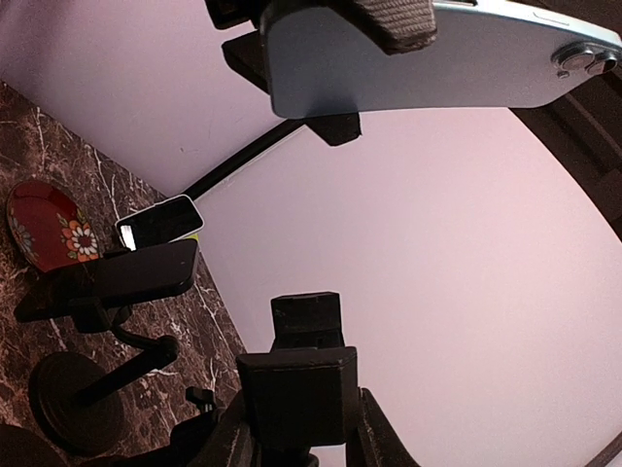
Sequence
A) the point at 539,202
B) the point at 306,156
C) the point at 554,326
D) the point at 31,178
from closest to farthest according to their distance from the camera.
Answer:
the point at 31,178
the point at 554,326
the point at 539,202
the point at 306,156

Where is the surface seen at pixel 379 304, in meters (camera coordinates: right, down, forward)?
(0.174, 0.156, 0.724)

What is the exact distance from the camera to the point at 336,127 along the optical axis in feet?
0.422

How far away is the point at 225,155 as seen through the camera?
0.921 meters

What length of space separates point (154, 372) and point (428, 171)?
0.737m

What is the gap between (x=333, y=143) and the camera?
0.431ft

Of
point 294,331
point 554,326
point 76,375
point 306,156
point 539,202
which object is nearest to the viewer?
point 294,331

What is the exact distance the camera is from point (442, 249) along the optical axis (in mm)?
722

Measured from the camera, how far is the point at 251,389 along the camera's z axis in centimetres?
6.7

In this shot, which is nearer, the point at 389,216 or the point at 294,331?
the point at 294,331

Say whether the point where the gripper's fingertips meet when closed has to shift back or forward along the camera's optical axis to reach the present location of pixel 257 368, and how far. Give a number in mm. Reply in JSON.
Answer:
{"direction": "back", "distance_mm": 27}

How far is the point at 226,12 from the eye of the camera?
136 millimetres

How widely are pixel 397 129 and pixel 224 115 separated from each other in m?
0.459

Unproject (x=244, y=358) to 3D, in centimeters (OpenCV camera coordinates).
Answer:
(-1.3, 2.8, 7.1)

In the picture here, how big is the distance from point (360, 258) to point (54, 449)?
2.258 feet

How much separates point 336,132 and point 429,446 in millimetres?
731

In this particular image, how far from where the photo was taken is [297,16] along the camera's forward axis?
0.065 metres

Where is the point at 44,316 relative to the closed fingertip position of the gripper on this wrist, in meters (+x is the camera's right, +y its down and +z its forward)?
(-0.177, 0.004, 0.082)

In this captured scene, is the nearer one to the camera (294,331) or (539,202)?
(294,331)

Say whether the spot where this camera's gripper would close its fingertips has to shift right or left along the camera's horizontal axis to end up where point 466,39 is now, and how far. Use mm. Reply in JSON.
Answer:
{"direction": "right", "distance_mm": 49}

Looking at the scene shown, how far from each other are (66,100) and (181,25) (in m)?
0.269

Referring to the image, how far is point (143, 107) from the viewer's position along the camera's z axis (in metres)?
0.634

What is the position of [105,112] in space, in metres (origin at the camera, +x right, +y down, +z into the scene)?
(-0.413, -0.256, 0.584)

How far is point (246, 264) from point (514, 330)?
2.195ft

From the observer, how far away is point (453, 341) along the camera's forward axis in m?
0.653

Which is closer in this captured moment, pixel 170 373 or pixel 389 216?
pixel 170 373

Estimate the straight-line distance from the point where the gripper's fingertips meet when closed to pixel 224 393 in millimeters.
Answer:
510
